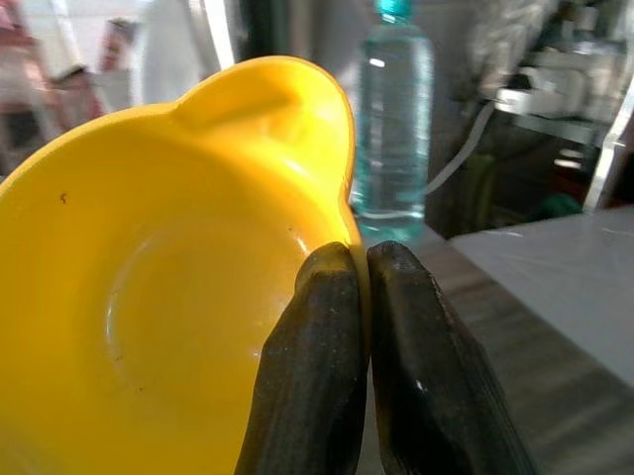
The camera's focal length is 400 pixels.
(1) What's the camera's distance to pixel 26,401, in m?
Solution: 0.11 metres
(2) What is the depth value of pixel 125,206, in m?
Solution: 0.13 metres
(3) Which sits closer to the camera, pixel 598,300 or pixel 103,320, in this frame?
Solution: Pixel 103,320
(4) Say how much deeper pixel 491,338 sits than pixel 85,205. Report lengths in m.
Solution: 0.15 metres
